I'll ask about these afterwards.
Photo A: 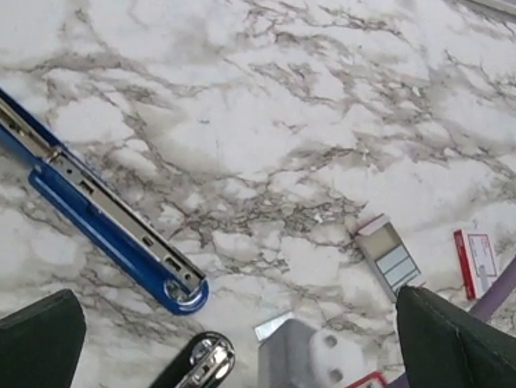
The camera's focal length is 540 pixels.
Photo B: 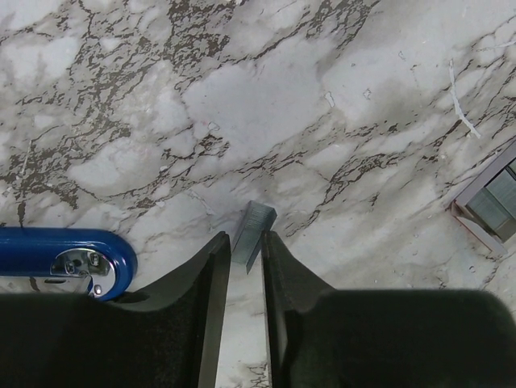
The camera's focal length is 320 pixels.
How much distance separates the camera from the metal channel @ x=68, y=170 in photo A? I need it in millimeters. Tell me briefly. Depth: 372 mm.
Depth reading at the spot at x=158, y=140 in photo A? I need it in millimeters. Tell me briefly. Estimated at 437 mm.
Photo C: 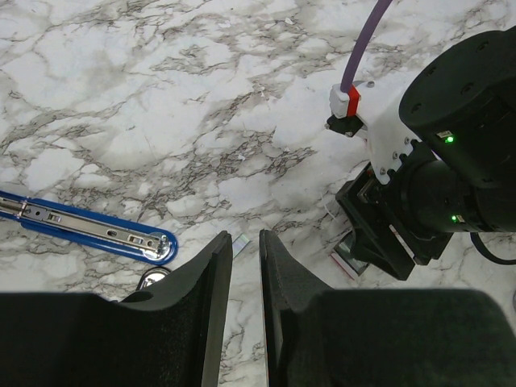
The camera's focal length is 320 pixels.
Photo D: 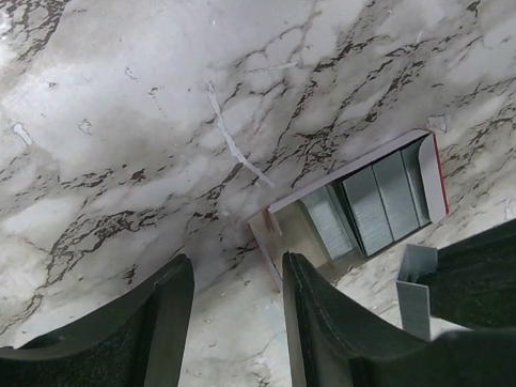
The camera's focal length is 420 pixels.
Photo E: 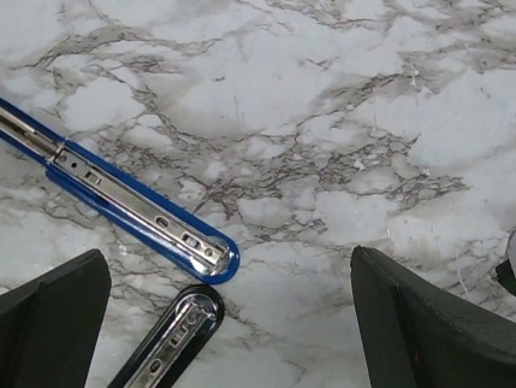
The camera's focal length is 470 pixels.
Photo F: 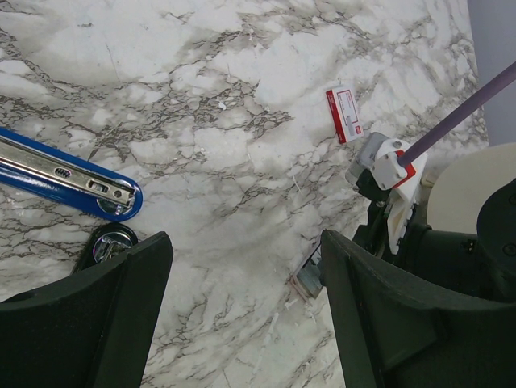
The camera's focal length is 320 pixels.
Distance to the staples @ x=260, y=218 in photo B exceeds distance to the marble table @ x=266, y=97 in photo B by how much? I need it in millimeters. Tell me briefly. The gap is 22 mm.
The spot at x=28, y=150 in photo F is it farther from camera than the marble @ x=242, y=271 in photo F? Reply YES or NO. NO.
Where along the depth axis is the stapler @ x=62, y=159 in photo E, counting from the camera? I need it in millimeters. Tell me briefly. About 314 mm.
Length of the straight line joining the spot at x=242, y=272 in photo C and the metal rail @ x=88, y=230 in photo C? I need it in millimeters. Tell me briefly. About 157 mm apart.
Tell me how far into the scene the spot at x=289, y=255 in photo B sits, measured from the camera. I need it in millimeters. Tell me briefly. The camera is 111 mm from the spot at x=289, y=255 in photo B.
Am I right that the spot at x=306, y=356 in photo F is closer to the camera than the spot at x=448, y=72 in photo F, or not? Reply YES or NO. YES.
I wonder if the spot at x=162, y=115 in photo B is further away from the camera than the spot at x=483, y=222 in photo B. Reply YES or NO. NO.
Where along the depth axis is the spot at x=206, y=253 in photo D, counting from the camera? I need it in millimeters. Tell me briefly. The camera is 152 mm from the spot at x=206, y=253 in photo D.
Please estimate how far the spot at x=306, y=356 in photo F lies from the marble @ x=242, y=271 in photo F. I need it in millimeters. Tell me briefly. Looks like 136 mm.
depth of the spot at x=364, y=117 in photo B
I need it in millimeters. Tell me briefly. Its depth is about 143 mm.
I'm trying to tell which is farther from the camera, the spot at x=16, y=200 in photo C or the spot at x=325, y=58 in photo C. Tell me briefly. The spot at x=325, y=58 in photo C, I'd say.
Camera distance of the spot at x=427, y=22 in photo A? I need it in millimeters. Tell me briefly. The camera is 630 mm from the spot at x=427, y=22 in photo A.
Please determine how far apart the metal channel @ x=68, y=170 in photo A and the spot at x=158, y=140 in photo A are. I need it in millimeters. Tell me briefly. ~86 mm
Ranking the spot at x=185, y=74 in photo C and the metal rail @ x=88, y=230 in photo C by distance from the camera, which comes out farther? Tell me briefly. The spot at x=185, y=74 in photo C is the farther one.
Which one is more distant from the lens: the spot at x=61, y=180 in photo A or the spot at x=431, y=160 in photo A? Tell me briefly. The spot at x=431, y=160 in photo A is the more distant one.
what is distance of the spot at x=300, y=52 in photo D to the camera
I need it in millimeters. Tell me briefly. The camera is 139 mm from the spot at x=300, y=52 in photo D.
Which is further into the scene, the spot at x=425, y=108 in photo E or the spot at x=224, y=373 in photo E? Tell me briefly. The spot at x=425, y=108 in photo E is the more distant one.
